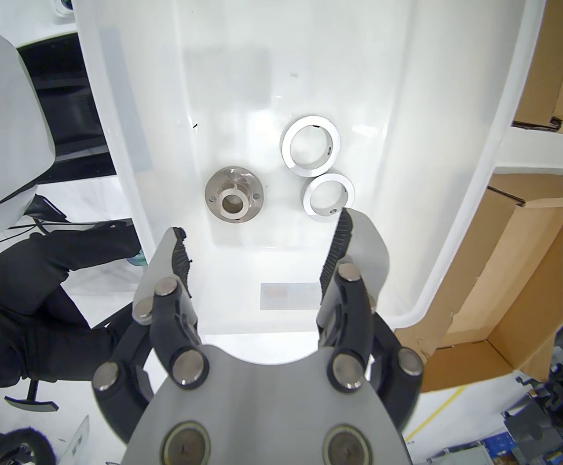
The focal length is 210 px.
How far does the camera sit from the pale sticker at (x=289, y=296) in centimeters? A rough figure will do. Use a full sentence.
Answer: Along the camera's viewing axis, the pale sticker at (x=289, y=296) is 19 cm out.
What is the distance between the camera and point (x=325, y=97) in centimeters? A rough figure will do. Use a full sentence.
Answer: Point (x=325, y=97) has a depth from the camera of 17 cm.
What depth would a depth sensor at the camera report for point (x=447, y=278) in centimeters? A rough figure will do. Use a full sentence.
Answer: Seen from the camera, point (x=447, y=278) lies at a depth of 21 cm.
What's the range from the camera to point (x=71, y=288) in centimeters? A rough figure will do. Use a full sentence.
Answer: The z-distance from the camera to point (x=71, y=288) is 120 cm.
